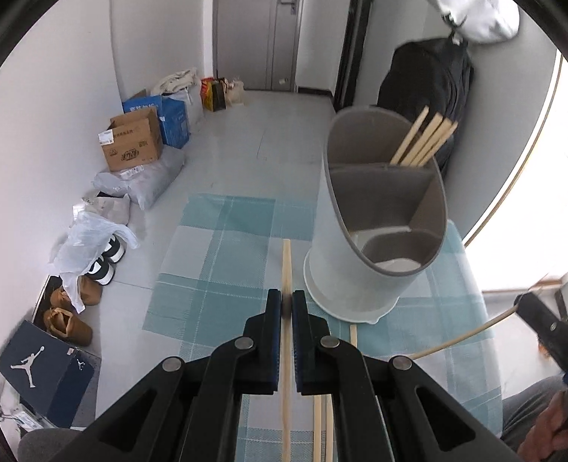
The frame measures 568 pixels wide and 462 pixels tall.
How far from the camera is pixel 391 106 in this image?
426mm

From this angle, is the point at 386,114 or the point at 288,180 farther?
the point at 288,180

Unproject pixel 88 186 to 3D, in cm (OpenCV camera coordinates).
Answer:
(-86.8, -20.8, 74.3)

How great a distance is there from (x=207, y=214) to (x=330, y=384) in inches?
11.10

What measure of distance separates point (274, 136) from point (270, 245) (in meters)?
1.23

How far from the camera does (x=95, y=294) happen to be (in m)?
0.56

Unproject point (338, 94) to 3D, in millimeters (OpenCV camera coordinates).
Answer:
(507, -1282, 1861)

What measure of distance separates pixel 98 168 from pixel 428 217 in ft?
3.92

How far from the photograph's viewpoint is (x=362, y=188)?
0.552ft

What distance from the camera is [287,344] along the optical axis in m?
0.11

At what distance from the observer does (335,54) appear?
1.73m

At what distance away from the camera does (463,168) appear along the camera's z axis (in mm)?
379

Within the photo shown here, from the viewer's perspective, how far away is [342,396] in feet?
0.16

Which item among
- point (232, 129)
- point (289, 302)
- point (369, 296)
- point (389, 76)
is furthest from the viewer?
point (232, 129)

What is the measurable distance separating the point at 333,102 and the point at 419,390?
7.523 ft

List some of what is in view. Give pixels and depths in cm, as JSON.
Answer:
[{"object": "holder", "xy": [379, 225], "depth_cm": 20.6}]

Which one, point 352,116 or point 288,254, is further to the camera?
point 352,116

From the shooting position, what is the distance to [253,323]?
3.52 inches
